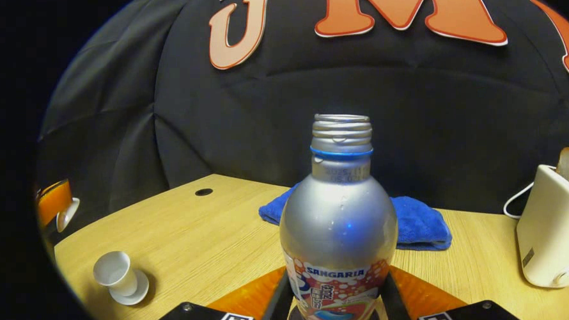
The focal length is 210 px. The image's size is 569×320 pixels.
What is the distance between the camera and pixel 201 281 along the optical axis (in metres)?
0.210

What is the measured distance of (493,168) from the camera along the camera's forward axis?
0.750 feet

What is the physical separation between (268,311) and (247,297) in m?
0.018

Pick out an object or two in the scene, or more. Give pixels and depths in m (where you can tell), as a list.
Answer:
- toaster [557,236]
- table [211,246]: 0.287 m
- blue cloth [412,223]: 0.226 m
- water bottle [338,233]
- teacup [114,270]

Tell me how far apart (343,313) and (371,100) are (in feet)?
1.139

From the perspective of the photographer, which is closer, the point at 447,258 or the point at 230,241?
the point at 447,258

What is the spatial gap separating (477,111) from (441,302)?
0.347 meters

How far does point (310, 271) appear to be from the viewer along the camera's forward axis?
80 millimetres

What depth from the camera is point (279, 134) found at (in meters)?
0.445

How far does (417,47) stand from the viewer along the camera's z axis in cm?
24.0

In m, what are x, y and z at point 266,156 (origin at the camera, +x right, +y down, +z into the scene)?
(-0.042, -0.010, 0.483)

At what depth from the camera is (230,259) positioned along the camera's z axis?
25.0 centimetres

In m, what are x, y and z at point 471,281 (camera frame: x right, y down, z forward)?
(0.209, 0.161, 0.121)

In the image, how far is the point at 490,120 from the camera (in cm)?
21.0

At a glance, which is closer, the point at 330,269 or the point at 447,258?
the point at 330,269

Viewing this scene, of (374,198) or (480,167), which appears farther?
(480,167)

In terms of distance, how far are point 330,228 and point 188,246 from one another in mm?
313

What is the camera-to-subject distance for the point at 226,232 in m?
0.323
